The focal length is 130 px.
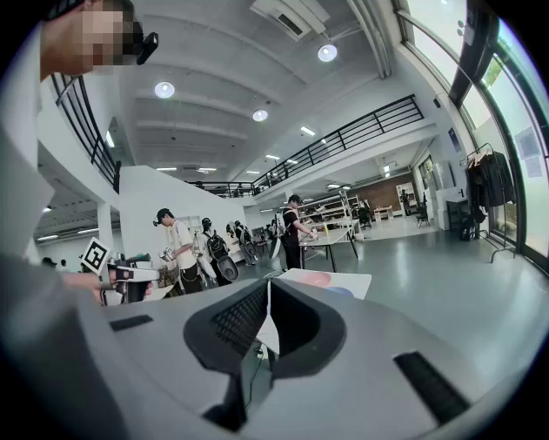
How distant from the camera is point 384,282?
4.950ft

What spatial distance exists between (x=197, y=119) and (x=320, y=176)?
5589 millimetres

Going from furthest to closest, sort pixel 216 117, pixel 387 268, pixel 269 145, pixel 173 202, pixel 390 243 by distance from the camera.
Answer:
pixel 269 145 → pixel 216 117 → pixel 173 202 → pixel 390 243 → pixel 387 268

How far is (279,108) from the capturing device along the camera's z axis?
4.78 m

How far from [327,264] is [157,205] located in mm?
4574

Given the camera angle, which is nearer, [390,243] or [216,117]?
[390,243]

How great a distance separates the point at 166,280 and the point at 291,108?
692.3 cm

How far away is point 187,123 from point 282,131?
4.20m

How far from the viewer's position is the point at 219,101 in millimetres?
3824

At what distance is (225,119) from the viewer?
4791 millimetres

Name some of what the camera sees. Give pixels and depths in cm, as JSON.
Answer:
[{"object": "table", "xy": [353, 283], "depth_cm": 69.9}]

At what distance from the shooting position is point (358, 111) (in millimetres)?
3016

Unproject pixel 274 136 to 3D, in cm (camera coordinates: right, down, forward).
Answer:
(1.0, -393.7, 556.2)

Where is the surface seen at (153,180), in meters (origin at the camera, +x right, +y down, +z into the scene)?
(-3.335, -1.062, 2.765)

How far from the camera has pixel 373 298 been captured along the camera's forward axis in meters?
1.31

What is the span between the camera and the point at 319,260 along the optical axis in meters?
3.17

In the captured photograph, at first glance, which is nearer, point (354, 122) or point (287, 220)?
point (287, 220)

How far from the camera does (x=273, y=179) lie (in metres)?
6.51
